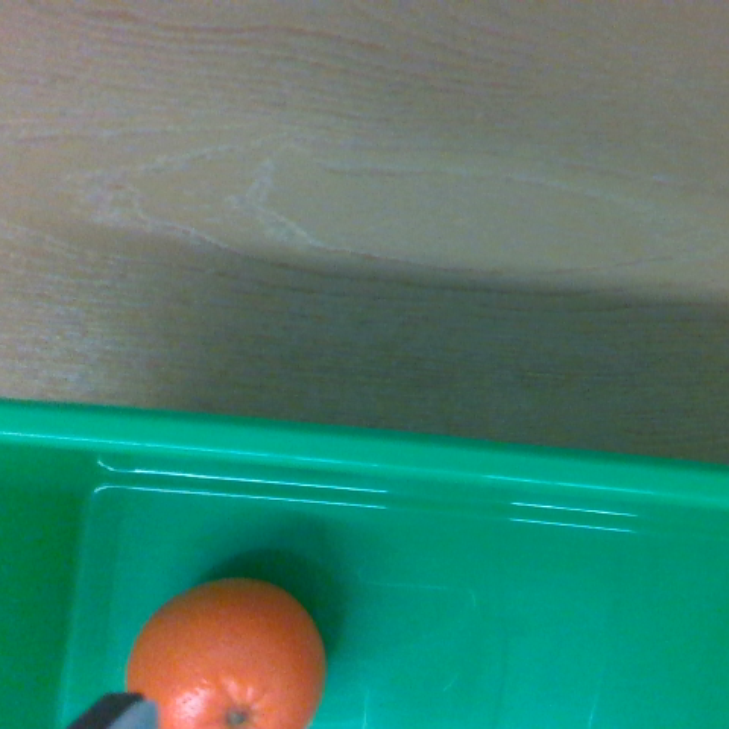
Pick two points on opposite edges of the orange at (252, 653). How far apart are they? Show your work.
True span ≈ 6.9 cm
Endpoints: (131, 653), (324, 653)
Span in pixels = 324 - 131 = 193 px
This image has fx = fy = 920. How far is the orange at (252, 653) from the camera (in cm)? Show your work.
Distance from the camera = focal length * true span / span in pixels = 920 * 6.9 / 193 = 32.9 cm
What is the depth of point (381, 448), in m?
0.273
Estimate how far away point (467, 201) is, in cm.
40.9
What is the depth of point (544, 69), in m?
0.413
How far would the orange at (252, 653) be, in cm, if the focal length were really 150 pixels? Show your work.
Distance from the camera = focal length * true span / span in pixels = 150 * 6.9 / 193 = 5.4 cm
